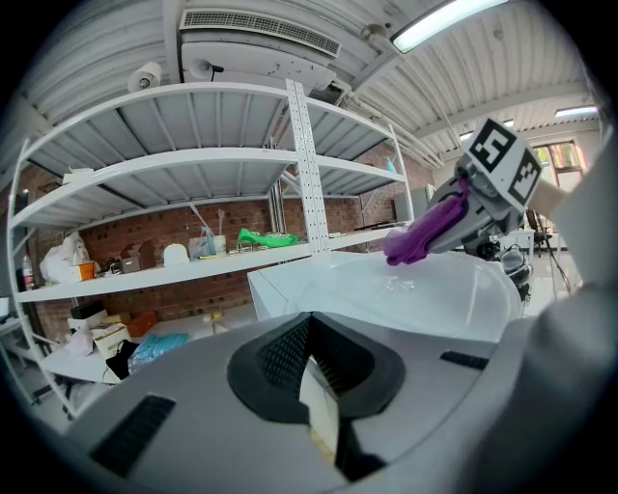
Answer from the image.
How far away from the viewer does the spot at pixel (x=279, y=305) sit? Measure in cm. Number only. 18
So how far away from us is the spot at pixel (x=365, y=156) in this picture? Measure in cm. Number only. 185
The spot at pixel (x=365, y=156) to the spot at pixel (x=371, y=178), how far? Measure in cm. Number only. 119
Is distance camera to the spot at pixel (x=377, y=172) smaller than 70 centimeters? No
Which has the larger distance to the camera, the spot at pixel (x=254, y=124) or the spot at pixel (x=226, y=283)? spot at pixel (x=226, y=283)
